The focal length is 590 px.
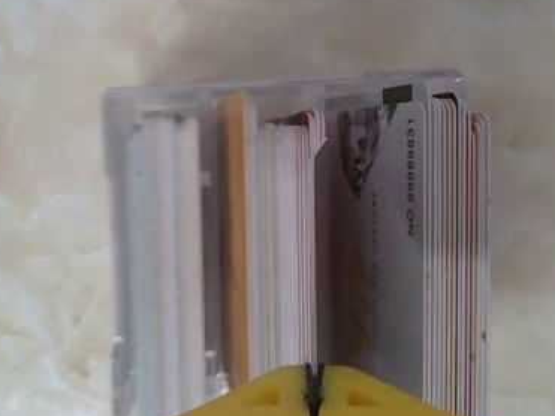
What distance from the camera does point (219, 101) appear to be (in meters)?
0.150

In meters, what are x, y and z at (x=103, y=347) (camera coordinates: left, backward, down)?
(0.066, -0.232, 0.053)

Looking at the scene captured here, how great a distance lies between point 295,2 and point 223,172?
8.1cm

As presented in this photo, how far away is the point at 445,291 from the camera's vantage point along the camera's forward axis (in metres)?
0.119

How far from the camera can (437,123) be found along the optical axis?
0.378 ft

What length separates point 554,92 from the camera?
17.7 cm

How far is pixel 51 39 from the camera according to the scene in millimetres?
224

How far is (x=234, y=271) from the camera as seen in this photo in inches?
5.77

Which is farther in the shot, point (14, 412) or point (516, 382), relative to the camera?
point (14, 412)

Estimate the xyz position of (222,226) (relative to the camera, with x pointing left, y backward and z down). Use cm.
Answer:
(1.4, -15.2, 0.5)

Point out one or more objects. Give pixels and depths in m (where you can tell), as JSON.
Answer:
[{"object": "credit cards", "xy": [403, 231], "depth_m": 0.124}, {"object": "clear box", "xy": [283, 92]}]

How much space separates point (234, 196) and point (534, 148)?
0.100 m

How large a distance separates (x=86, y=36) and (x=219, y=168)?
0.344ft

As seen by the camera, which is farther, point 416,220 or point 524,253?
point 524,253

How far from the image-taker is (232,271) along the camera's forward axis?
0.147 metres

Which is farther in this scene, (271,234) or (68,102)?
(68,102)

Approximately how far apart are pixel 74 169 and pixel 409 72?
12.9 centimetres

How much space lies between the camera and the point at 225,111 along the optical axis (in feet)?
0.476
